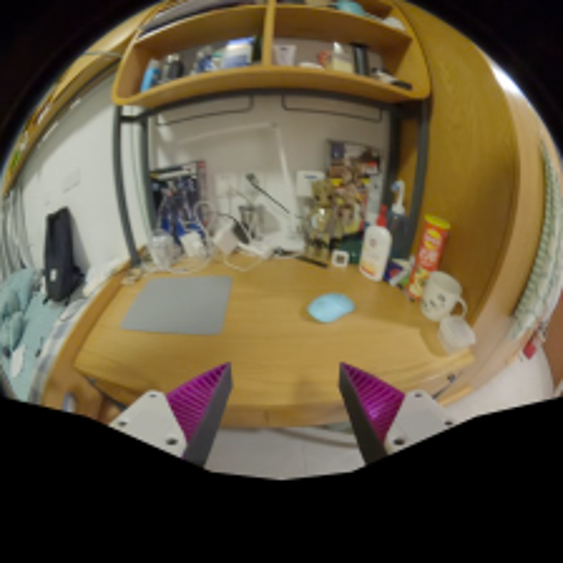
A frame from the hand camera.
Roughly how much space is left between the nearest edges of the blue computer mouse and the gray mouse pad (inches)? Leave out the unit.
6.8
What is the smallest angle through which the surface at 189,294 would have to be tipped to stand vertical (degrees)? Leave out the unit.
90
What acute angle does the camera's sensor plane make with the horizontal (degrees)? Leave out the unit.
56
